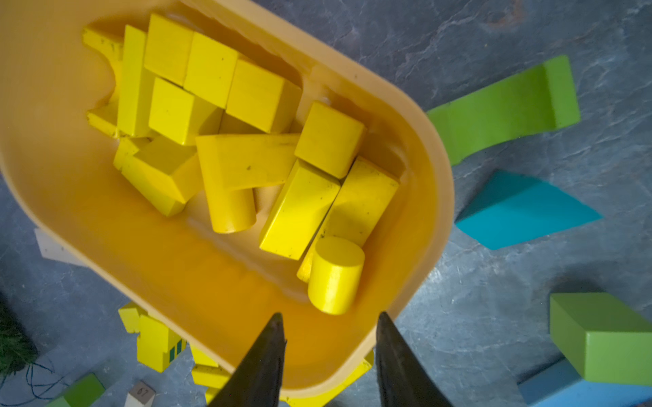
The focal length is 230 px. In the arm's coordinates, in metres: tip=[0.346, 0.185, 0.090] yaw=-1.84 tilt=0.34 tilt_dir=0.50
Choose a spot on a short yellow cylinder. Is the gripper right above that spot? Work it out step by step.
Short yellow cylinder: at (335, 274)
Where the gripper would land: (342, 284)
Error right in the image: about -0.004 m
Error up in the image: about 0.005 m
Image right, in the arm's axes = (cos(yaw), sin(yaw)) = (cos(-1.84), sin(-1.84)) = (-0.266, -0.964)
Image up, in the arm's axes = (-sin(yaw), cos(yaw)) = (0.964, -0.266)
Move = error right * image right + error up * image up = -0.004 * (-0.266, -0.964) + 0.005 * (0.964, -0.266) = (0.006, 0.003) m
Goal = tip + move = (0.346, 0.185) + (0.006, 0.003) = (0.352, 0.188) m
Distance to move = sqrt(0.006^2 + 0.003^2) = 0.007 m
Lined up (within 0.02 m)? 0.007 < 0.02, so yes
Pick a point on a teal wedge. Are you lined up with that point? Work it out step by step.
Teal wedge: at (522, 211)
Where the gripper would land: (342, 284)
Error right in the image: about 0.087 m
Error up in the image: about 0.039 m
Image right, in the arm's axes = (cos(yaw), sin(yaw)) = (cos(-1.84), sin(-1.84)) = (-0.266, -0.964)
Image up, in the arm's axes = (-sin(yaw), cos(yaw)) = (0.964, -0.266)
Move = error right * image right + error up * image up = 0.087 * (-0.266, -0.964) + 0.039 * (0.964, -0.266) = (0.014, -0.094) m
Goal = tip + move = (0.346, 0.185) + (0.014, -0.094) = (0.360, 0.091) m
Distance to move = sqrt(0.014^2 + (-0.094)^2) = 0.095 m
Lined up (within 0.02 m)? 0.095 >= 0.02, so no
